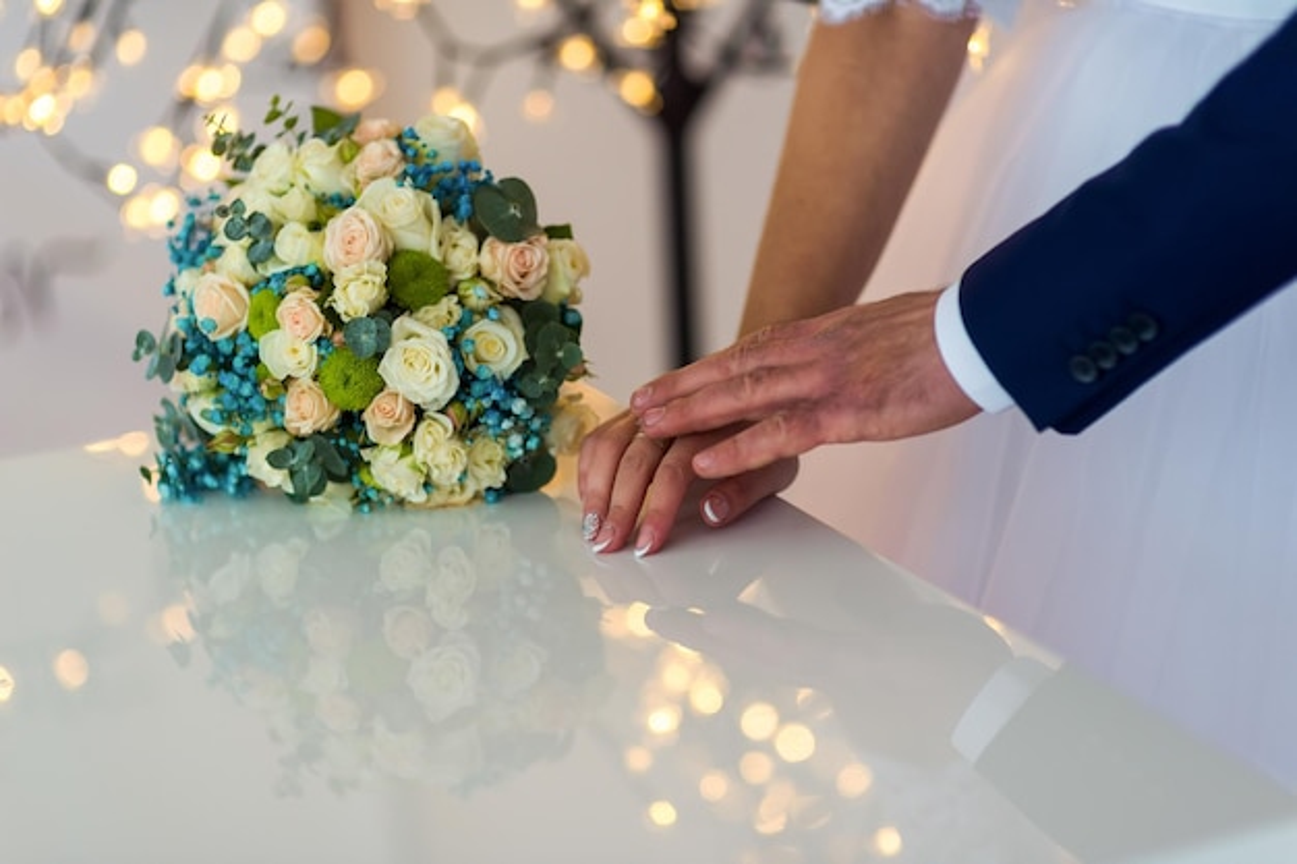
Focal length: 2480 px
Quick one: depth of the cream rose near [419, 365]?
The camera is 139.8 centimeters from the cream rose near [419, 365].
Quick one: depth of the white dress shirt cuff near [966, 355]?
The camera is 130.1 centimeters from the white dress shirt cuff near [966, 355].
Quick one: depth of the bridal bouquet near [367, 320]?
The camera is 140.2 centimeters from the bridal bouquet near [367, 320].
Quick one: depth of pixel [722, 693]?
The camera is 118.2 centimeters from pixel [722, 693].
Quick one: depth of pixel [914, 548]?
The camera is 174.1 centimeters from pixel [914, 548].
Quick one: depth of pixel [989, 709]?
The camera is 116.3 centimeters from pixel [989, 709].
